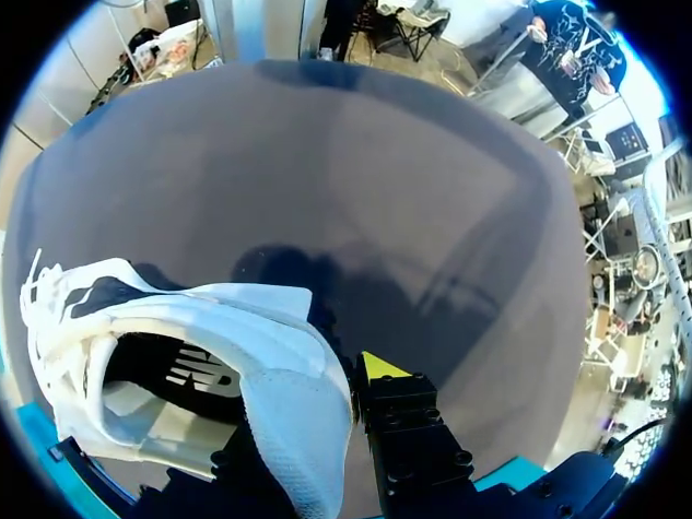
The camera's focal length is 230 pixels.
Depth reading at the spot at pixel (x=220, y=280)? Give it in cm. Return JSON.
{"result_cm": 17.8}
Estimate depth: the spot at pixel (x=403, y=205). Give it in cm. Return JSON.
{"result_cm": 22.0}
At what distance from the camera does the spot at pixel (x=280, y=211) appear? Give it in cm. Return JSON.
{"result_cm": 19.6}
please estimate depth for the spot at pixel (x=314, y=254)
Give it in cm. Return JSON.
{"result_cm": 19.7}
